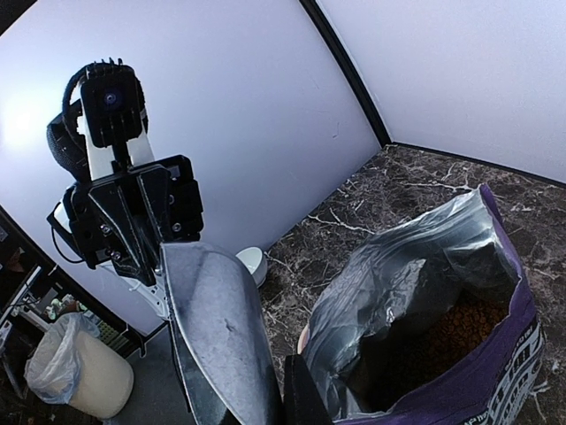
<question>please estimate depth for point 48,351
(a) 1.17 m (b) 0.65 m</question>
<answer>b</answer>
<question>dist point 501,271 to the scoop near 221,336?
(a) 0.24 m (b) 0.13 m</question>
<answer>a</answer>
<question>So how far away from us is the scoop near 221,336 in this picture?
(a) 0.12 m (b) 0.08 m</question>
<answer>b</answer>
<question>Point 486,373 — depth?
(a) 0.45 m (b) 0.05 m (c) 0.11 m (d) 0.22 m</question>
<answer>c</answer>
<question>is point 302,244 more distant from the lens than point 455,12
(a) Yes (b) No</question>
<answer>a</answer>
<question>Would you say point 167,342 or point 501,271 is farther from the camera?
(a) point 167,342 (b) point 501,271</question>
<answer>a</answer>
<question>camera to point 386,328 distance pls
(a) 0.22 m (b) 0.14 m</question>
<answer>a</answer>
